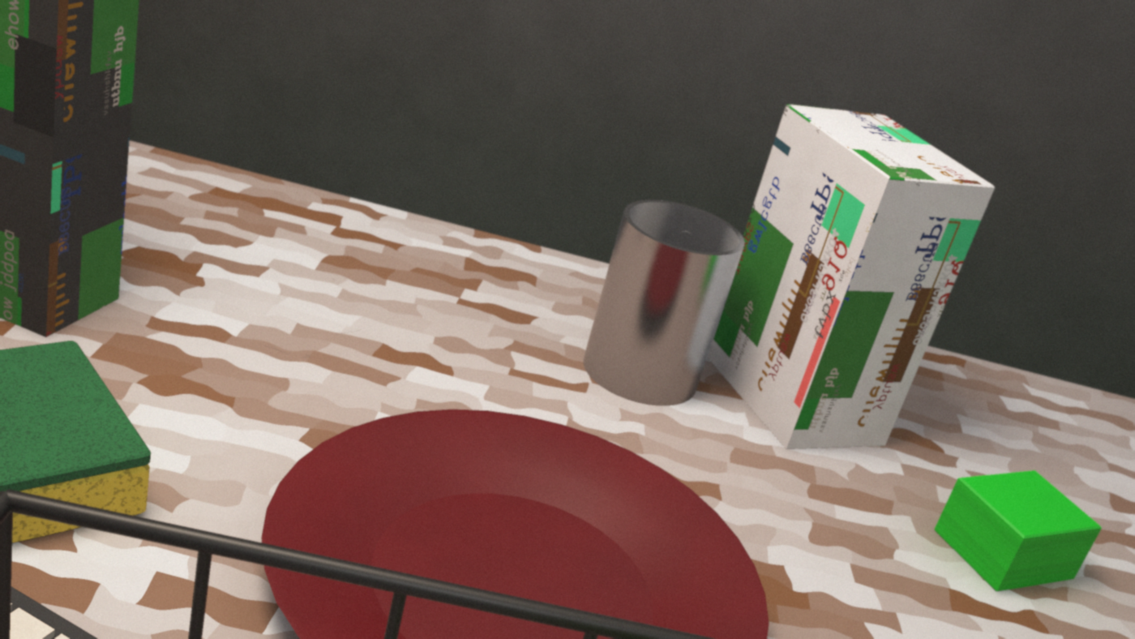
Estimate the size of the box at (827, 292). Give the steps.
Physical size ≈ 18.0 cm
Endpoints: (769, 430), (899, 125)
Size in the image = √((899 − 769)² + (430 − 125)²) = 332 px
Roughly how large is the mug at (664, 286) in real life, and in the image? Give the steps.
Physical size ≈ 11.4 cm
Endpoints: (628, 399), (691, 206)
Size in the image = √((691 − 628)² + (399 − 206)²) = 203 px
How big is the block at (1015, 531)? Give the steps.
Physical size ≈ 7.6 cm
Endpoints: (956, 481), (1072, 579)
Size in the image = √((1072 − 956)² + (579 − 481)²) = 152 px
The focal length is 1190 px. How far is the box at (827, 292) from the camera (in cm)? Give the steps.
Distance from the camera = focal length × physical size ÷ size in the image = 1190 × 18.0 ÷ 332 = 64.5 cm
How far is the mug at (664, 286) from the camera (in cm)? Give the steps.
Distance from the camera = focal length × physical size ÷ size in the image = 1190 × 11.4 ÷ 203 = 66.8 cm
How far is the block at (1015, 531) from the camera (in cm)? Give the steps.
Distance from the camera = focal length × physical size ÷ size in the image = 1190 × 7.6 ÷ 152 = 59.5 cm
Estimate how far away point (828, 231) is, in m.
0.612
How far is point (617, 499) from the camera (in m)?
0.547
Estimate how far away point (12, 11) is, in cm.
50.9
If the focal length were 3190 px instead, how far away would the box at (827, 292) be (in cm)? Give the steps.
Distance from the camera = focal length × physical size ÷ size in the image = 3190 × 18.0 ÷ 332 = 173.0 cm
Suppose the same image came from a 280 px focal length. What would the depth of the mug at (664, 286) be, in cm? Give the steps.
Distance from the camera = focal length × physical size ÷ size in the image = 280 × 11.4 ÷ 203 = 15.7 cm
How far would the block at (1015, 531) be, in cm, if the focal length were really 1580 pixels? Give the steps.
Distance from the camera = focal length × physical size ÷ size in the image = 1580 × 7.6 ÷ 152 = 79.0 cm
